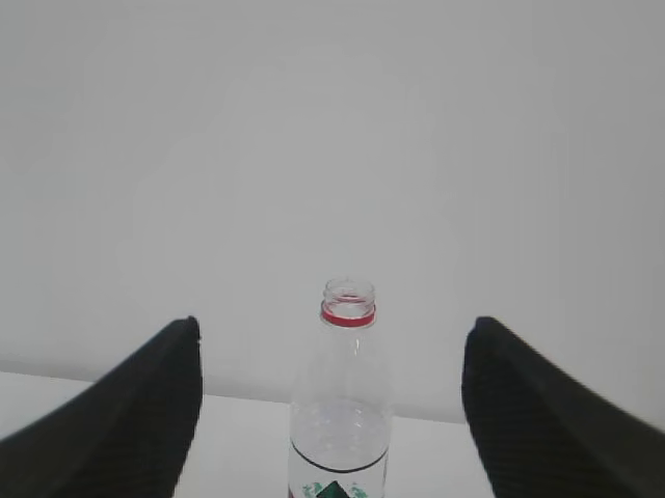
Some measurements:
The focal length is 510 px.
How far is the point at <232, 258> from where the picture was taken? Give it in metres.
0.514 metres.

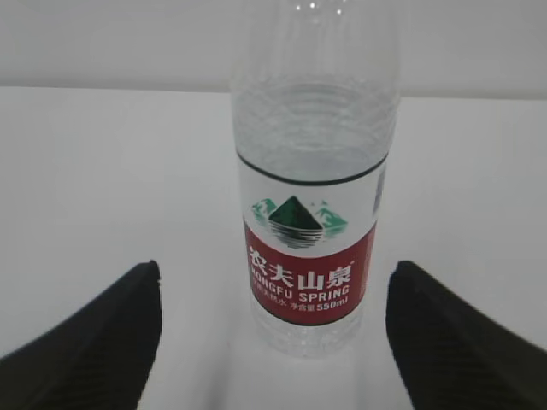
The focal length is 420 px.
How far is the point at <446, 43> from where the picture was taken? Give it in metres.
0.434 metres.

